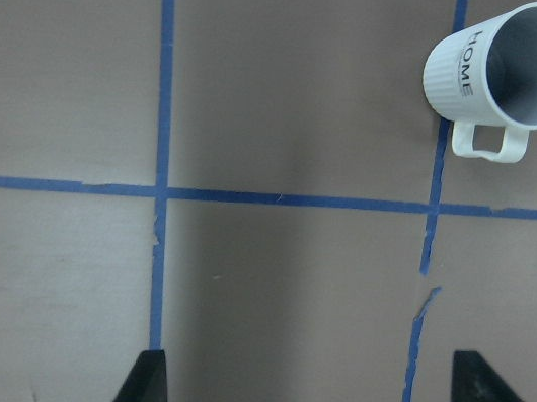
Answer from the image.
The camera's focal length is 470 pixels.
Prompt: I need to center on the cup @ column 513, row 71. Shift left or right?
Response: right

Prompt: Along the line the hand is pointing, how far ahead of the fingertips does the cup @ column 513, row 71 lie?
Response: 257 mm

